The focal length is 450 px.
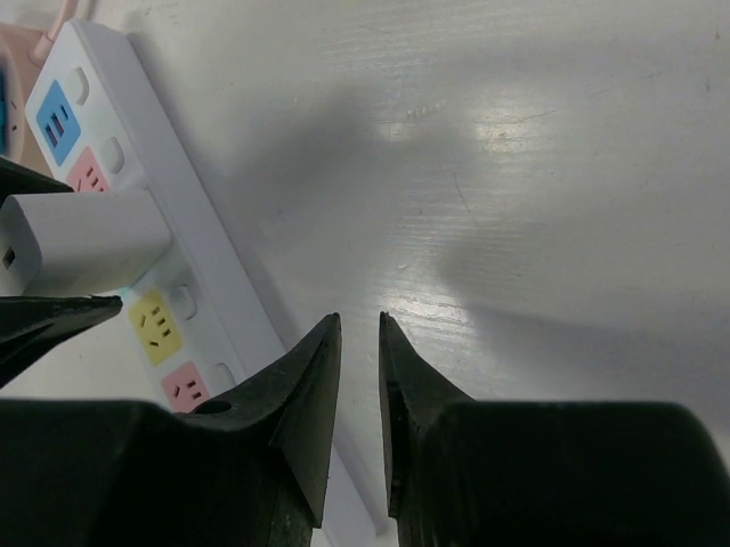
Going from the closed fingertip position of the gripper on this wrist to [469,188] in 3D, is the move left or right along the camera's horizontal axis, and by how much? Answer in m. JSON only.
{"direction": "right", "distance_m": 0.040}

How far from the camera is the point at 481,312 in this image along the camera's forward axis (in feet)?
0.56

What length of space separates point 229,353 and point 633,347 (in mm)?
162

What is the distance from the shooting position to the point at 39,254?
0.17 meters

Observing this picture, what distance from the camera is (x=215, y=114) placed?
22.2 centimetres

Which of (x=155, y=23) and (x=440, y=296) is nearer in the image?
(x=440, y=296)

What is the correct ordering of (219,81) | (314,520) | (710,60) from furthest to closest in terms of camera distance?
1. (219,81)
2. (710,60)
3. (314,520)

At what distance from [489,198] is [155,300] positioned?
0.17 meters

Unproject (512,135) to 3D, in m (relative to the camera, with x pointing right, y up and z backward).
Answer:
(0.048, 0.047, -0.154)

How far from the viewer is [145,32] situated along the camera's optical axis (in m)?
0.24

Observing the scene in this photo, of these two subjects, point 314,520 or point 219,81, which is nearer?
point 314,520

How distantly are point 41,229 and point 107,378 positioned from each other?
0.19 metres

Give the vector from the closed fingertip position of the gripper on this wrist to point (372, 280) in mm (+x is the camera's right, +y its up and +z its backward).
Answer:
(4, 14, -44)

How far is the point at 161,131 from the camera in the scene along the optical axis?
224 millimetres

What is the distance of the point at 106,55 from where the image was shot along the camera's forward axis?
0.22 metres

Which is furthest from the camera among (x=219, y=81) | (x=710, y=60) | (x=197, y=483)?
(x=219, y=81)

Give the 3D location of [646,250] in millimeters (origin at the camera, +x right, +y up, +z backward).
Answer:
(86, 7, -140)

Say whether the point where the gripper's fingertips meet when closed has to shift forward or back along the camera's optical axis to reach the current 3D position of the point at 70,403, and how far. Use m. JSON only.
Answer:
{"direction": "back", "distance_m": 0.114}

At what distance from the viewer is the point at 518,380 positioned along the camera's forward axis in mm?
168

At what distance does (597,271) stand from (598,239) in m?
0.01

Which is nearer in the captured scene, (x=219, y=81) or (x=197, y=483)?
(x=197, y=483)

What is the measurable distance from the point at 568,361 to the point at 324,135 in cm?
13.2

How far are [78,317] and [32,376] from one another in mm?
290

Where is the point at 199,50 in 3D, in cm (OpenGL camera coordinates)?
(-8.7, 10.9, -22.0)

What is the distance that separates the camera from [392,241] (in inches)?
7.27

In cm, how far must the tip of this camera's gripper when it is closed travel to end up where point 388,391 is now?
6.5

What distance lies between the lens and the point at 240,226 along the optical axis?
227 mm
